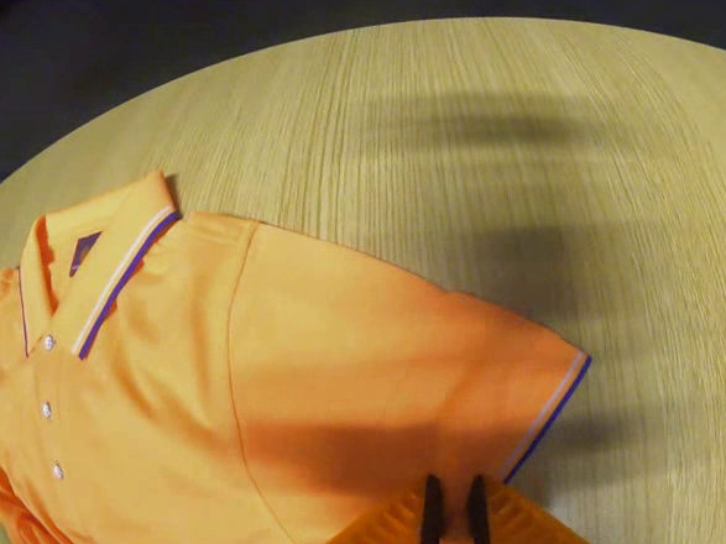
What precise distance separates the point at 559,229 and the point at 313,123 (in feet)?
0.484

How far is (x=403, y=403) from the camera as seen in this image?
5.31 inches

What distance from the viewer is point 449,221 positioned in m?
0.167

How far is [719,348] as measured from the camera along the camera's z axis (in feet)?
0.378

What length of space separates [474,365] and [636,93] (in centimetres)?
21.4

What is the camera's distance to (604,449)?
0.114 meters

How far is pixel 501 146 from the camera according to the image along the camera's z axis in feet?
0.587

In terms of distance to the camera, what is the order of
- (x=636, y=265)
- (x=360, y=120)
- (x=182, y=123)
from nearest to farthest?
(x=636, y=265) → (x=360, y=120) → (x=182, y=123)

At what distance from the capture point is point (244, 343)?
0.158 m

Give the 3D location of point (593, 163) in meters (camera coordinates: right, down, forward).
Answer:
(0.108, -0.064, 0.165)

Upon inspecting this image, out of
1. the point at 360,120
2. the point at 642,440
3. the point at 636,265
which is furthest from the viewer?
the point at 360,120

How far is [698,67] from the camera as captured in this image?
184 mm

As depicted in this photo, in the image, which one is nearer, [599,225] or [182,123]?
[599,225]

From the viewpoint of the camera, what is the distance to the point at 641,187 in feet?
0.506

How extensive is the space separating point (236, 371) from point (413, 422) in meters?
0.075

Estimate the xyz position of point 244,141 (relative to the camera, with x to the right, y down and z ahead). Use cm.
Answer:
(-7.3, -8.8, 21.9)

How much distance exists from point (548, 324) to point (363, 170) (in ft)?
0.386

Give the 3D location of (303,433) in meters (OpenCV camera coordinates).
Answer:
(-0.025, 0.068, 0.139)

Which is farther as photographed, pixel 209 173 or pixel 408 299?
pixel 209 173

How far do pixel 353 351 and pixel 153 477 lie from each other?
0.378ft

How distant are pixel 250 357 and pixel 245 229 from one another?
0.230ft

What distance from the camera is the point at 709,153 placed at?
0.503 ft

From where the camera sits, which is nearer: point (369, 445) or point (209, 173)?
point (369, 445)
